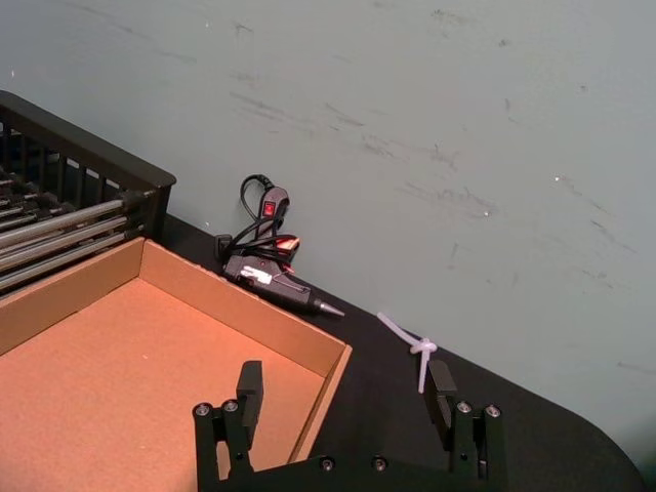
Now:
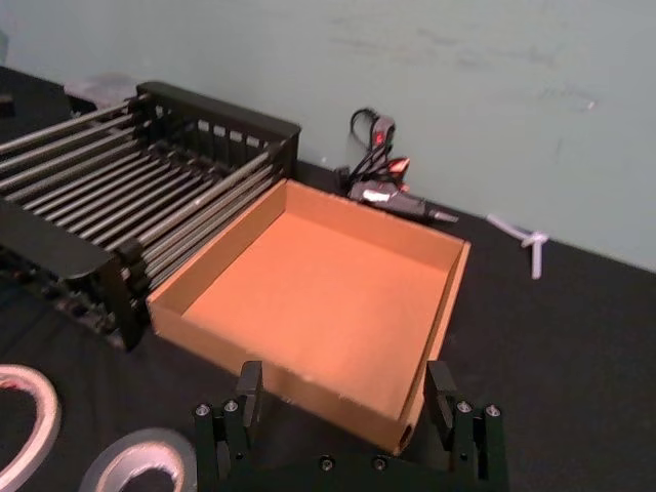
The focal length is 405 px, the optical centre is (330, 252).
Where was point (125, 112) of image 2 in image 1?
out of view
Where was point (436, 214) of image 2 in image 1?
[321, 305]
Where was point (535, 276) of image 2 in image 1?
[420, 389]
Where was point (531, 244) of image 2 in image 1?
[420, 351]
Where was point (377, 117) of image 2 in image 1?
[270, 186]
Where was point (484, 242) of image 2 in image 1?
[370, 343]
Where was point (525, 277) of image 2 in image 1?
[411, 387]
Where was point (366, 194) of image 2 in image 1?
[245, 270]
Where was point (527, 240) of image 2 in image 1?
[416, 346]
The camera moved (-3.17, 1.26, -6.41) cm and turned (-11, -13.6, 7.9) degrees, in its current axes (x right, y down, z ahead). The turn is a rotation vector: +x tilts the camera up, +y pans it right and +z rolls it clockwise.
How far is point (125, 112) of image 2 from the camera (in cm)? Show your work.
Match in image 1: out of view, so can't triangulate
Depth ≈ 45.9 cm
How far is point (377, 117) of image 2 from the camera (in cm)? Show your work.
Match in image 1: (270, 186)
Lens distortion: small
Corrected for the turn = (270, 186) rotated by (11, 13.6, -7.9) degrees = (352, 106)
Disparity in x = 352 - 377 = -25 px
Pixels from centre = 352 - 330 = 22 px
Depth = (focal length · move right - pixels from centre · move ahead) / disparity = (405 · (-3.17) - 22 · (-6.41)) / (-25) = (-1283.85 - (-141.02)) / (-25) = -1142.83 / (-25) = 45.7 cm
